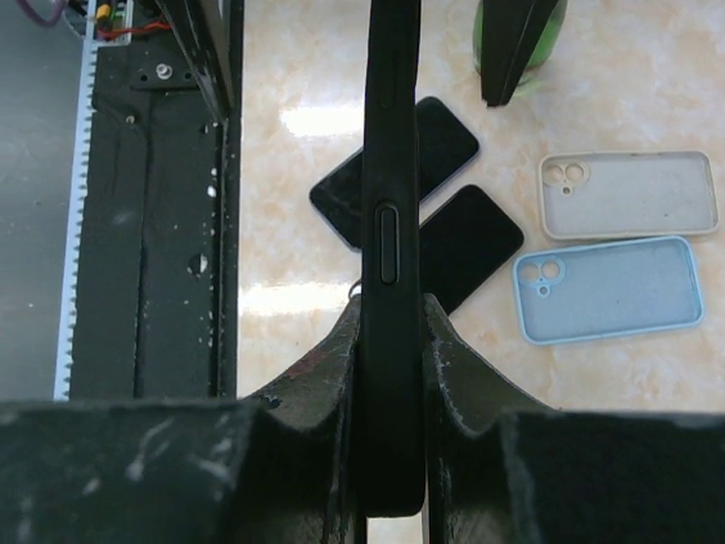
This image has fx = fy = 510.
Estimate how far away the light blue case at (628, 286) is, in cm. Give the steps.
Real span ≈ 15.2 cm
Edges: (517, 301), (697, 278)
Apparent span = √((697 - 517)² + (301 - 278)²) = 181 px
Depth = focal length × real span / apparent span = 510 × 15.2 / 181 = 42.8 cm
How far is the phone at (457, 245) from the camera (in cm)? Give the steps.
Real span ≈ 7.0 cm
Edges: (430, 217), (488, 277)
Apparent span = √((488 - 430)² + (277 - 217)²) = 83 px
Depth = focal length × real span / apparent span = 510 × 7.0 / 83 = 43.0 cm
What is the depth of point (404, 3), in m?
0.132
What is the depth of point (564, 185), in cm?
43.6
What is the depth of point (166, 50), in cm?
45.9
